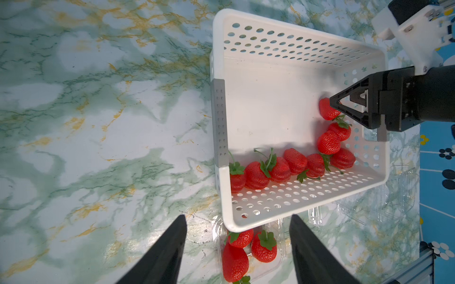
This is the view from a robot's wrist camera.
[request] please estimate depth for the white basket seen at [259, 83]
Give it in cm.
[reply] 26.5 centimeters
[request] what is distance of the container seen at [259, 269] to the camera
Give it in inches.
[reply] 10.7 inches
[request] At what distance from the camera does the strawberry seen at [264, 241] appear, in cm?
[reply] 24.2 centimeters
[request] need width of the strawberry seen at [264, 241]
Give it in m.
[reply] 0.037 meters
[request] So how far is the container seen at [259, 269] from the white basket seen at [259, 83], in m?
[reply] 0.297 meters
